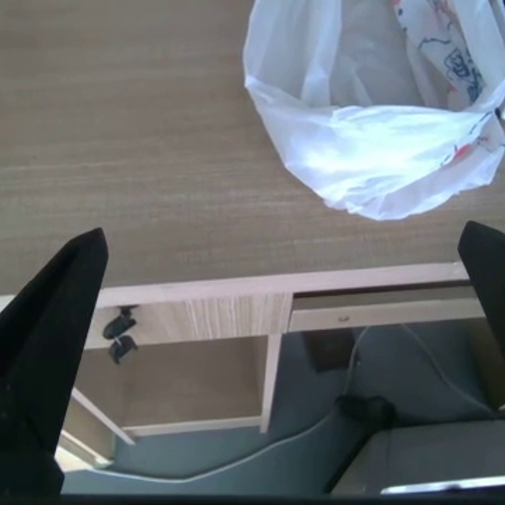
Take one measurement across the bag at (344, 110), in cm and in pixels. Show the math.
True span ≈ 18.1 cm
Endpoints: (256, 110), (495, 110)
Span in the image = 495 - 256 = 239 px
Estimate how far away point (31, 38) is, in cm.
52.1
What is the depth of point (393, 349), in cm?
106.0
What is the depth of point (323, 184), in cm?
35.7
